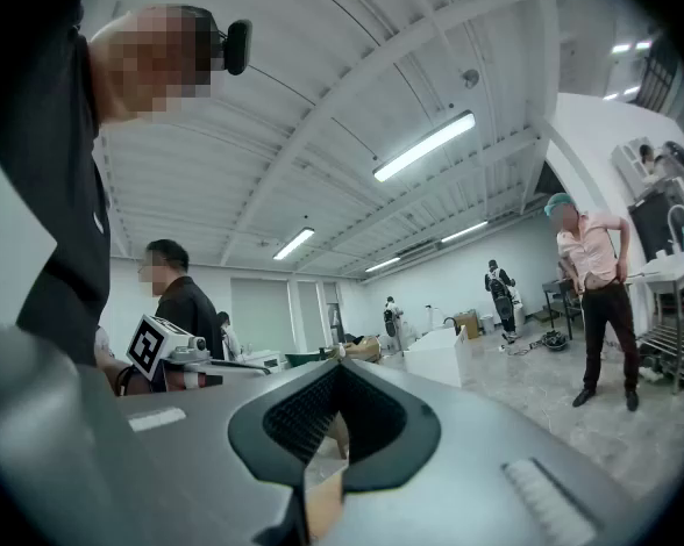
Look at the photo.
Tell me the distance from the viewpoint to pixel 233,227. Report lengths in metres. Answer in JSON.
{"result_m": 2.57}
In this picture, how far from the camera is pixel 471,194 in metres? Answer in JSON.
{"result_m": 2.87}
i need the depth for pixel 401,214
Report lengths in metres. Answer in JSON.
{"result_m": 3.30}
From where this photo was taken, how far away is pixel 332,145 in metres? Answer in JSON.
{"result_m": 1.67}
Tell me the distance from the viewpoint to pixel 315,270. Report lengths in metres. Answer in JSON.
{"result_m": 5.23}
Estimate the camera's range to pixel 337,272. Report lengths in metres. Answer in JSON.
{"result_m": 5.61}
